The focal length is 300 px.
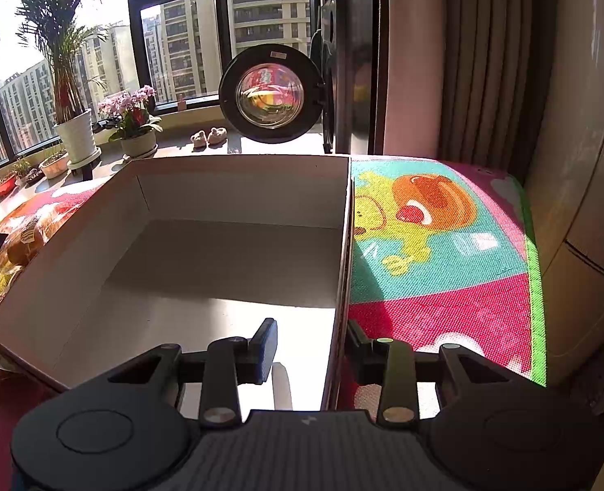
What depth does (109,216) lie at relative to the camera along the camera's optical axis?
0.203m

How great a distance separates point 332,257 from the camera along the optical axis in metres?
0.209

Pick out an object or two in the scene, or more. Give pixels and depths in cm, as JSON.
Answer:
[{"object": "box", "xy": [232, 264], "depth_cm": 20.9}]

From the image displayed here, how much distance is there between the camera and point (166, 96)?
206.9 centimetres

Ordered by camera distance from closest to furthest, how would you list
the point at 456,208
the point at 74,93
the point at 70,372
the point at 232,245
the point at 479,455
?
the point at 479,455 → the point at 70,372 → the point at 232,245 → the point at 456,208 → the point at 74,93

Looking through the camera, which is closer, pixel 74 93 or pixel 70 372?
pixel 70 372

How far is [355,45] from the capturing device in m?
0.586

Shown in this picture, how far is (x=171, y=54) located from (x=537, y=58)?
7.775 feet

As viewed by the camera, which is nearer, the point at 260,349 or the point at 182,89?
the point at 260,349

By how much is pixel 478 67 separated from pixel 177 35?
227.5 centimetres

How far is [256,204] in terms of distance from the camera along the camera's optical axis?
0.228 meters

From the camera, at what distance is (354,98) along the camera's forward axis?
68.9cm

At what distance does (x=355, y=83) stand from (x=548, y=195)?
50.2 centimetres

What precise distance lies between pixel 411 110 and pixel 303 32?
197.4 centimetres

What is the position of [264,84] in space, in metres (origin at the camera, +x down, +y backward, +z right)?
(-0.771, -1.310, -0.182)

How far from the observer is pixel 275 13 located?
1.729m

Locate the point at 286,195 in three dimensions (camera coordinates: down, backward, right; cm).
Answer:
(-3.7, -22.0, -1.1)

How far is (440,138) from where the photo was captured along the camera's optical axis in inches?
16.57
